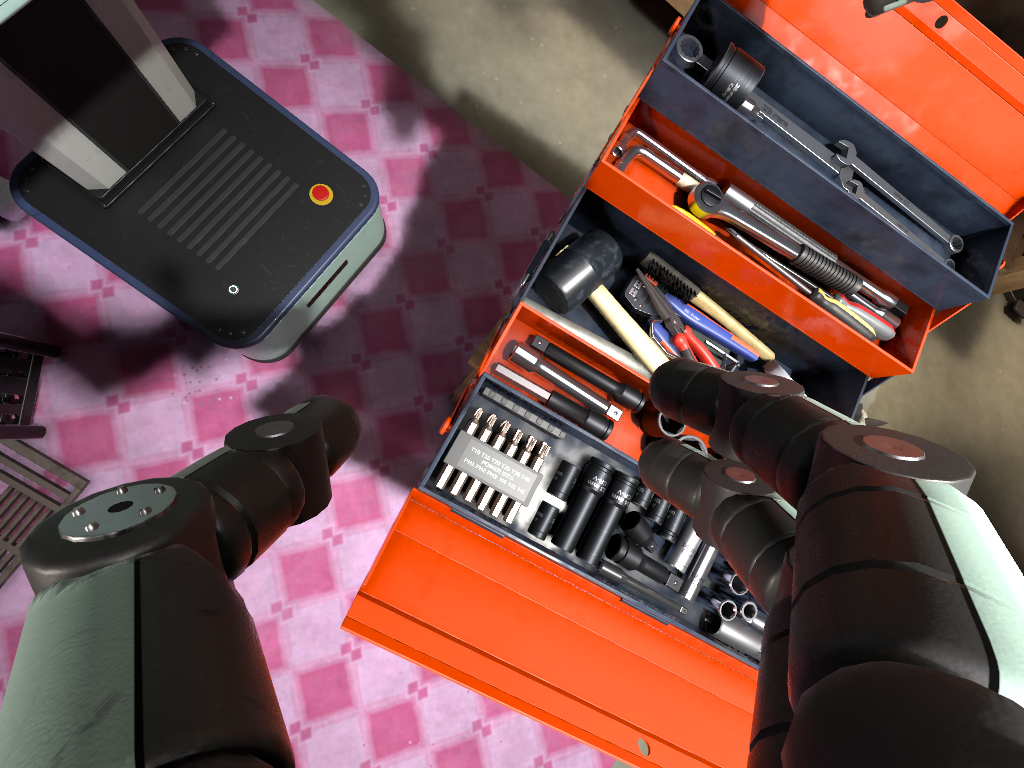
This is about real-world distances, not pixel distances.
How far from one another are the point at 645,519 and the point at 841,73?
481 mm

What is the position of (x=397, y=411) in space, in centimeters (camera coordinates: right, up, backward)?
(-30.8, -7.4, -117.0)

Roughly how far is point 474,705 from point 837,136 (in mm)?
1363

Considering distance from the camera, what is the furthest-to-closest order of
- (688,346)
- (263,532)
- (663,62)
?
(688,346)
(663,62)
(263,532)

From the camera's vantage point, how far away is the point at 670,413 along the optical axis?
14.2cm

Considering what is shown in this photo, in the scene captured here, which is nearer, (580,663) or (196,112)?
(580,663)

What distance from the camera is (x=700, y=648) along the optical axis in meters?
0.351

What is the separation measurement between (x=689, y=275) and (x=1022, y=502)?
2.035m

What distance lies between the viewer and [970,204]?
45.6 cm

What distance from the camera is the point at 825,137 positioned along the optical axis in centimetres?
46.7

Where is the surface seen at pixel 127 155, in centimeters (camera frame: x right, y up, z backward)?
(-72.7, 43.2, -82.3)

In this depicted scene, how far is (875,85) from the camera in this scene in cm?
43.5

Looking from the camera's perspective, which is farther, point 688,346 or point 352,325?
point 352,325

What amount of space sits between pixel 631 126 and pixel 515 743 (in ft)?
4.605

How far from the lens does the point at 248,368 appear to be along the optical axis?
1107 mm

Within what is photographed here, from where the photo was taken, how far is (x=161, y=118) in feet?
2.735

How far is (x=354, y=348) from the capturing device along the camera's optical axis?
116.4 cm

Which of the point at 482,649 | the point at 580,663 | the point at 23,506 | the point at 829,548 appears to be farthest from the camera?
the point at 23,506

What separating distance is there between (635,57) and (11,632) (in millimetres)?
2271

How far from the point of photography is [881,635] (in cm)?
4.6

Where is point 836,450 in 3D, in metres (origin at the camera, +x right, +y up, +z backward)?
(0.061, -0.013, -0.083)

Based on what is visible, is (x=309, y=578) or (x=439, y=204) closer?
(x=309, y=578)

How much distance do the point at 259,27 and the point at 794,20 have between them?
139.4cm
